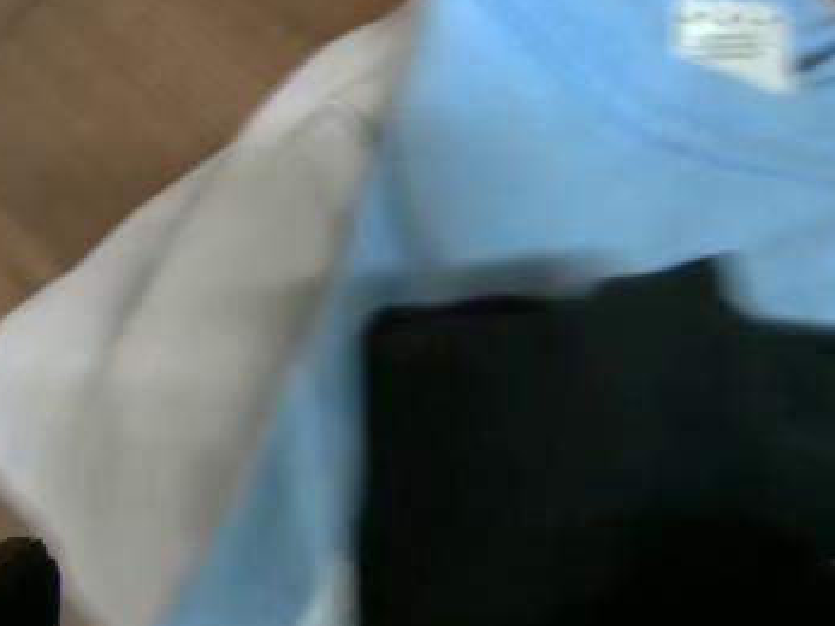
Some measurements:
**To center the small white neck label seen at <732, 32> on the gripper's axis, what sideways and vertical motion is required?
A. left: 6.9 cm and down: 5.0 cm
B. right: 6.9 cm and up: 5.0 cm
C. right: 6.9 cm and down: 5.0 cm
D. left: 6.9 cm and up: 5.0 cm**
B.

**Does the TCP fall short of the small white neck label seen at <732, 32> after 29 cm along its heading?
A. Yes
B. No**
B.

**Should the hand be moved left or right to match up with the cream garment seen at <107, 410>?
A. left
B. right**
A.

**Determine the axial distance between the fingertips and the cream garment seen at <107, 410>.
A. 2.9 cm
B. 6.2 cm
C. 8.9 cm
D. 4.2 cm**
C.

